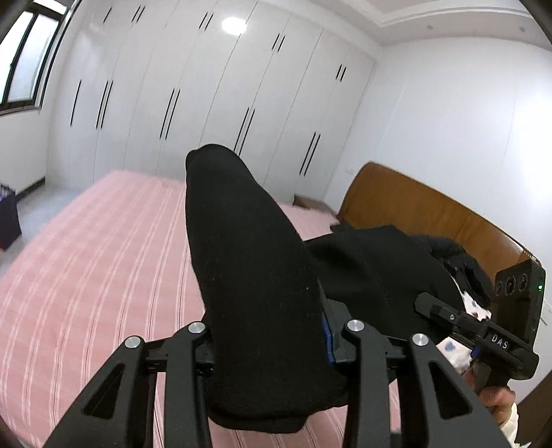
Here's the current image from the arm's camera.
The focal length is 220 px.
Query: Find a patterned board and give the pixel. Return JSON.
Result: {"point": null}
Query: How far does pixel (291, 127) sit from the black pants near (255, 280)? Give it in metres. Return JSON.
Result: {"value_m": 2.09}
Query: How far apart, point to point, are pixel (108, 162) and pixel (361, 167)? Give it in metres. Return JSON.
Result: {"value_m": 2.38}
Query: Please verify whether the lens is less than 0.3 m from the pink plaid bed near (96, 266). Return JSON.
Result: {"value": false}
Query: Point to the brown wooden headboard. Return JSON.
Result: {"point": [420, 212]}
